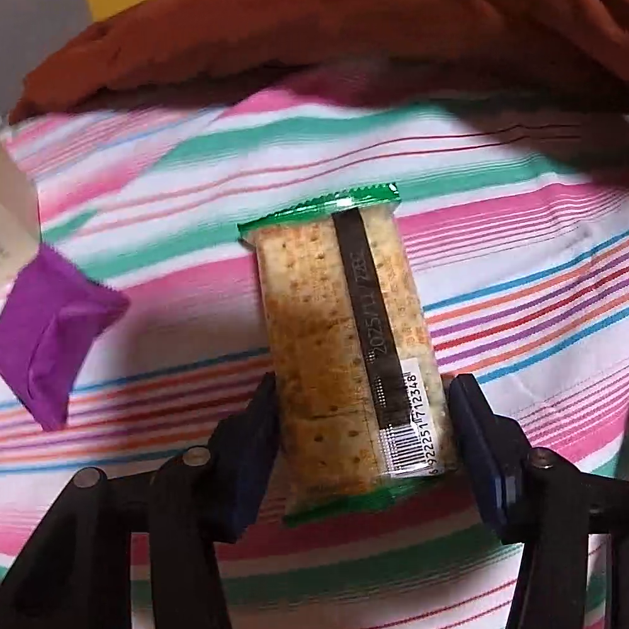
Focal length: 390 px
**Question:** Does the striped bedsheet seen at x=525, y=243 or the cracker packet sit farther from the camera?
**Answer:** The striped bedsheet.

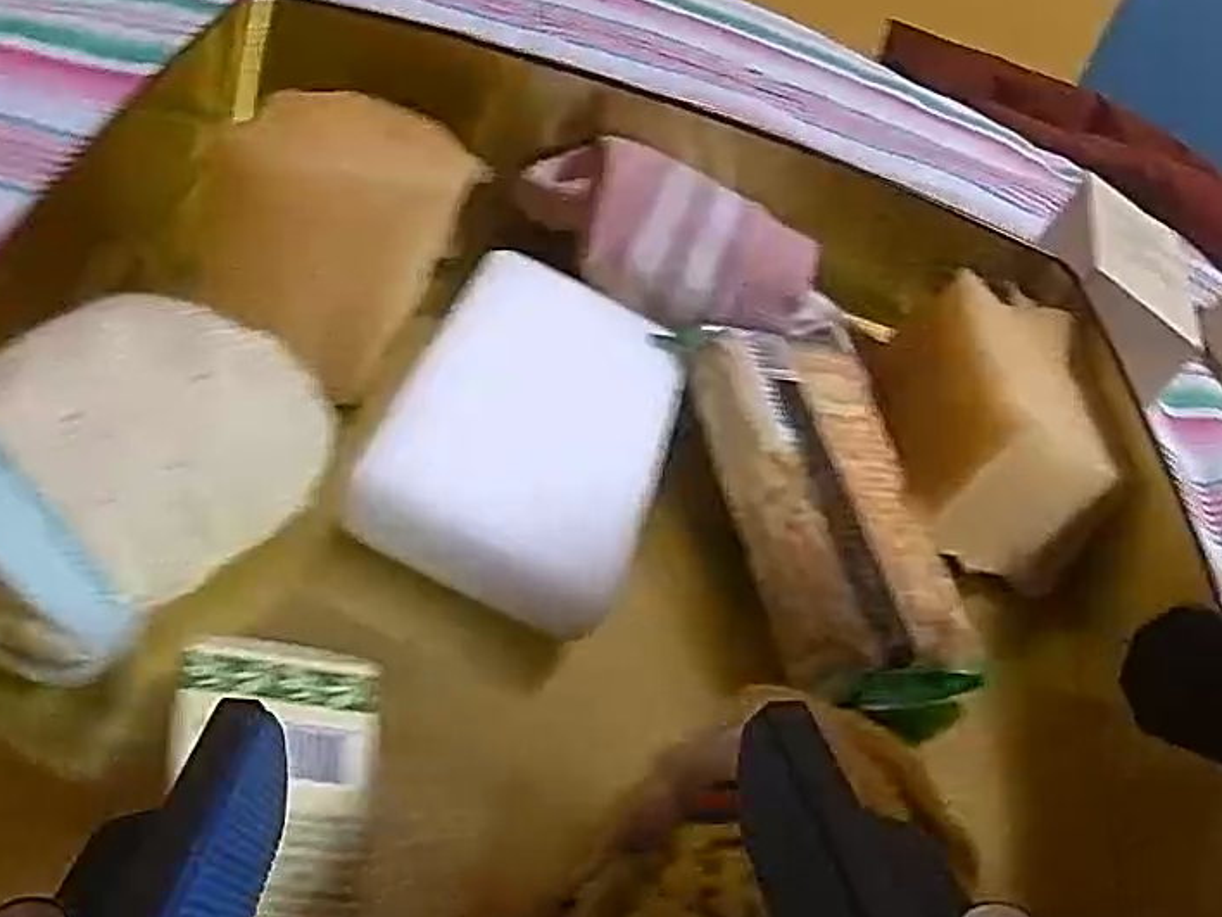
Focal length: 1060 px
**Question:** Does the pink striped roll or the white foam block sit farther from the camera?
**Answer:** The pink striped roll.

